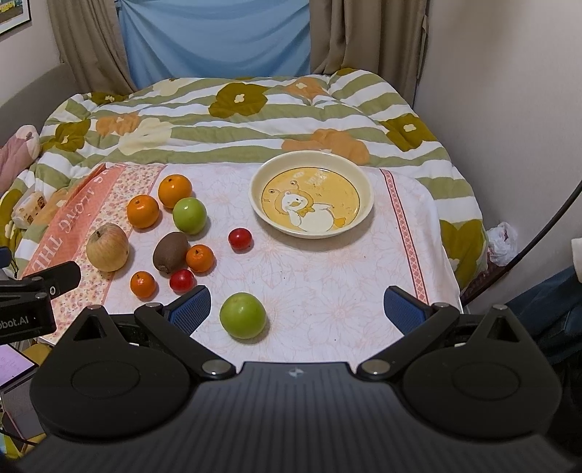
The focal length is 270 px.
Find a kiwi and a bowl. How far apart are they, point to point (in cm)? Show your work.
Kiwi: at (170, 251), depth ≈ 34.1 cm
Bowl: at (308, 194), depth ≈ 45.1 cm
Gap in the image plane ≈ 20.9 cm
Depth gap = 45.1 − 34.1 = 11.0 cm
Straight-line distance = √(gap in the image plane² + depth gap²) = √(20.9² + 11.0²) = 23.6 cm
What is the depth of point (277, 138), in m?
0.88
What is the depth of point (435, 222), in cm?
37.8
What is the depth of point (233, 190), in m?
0.46
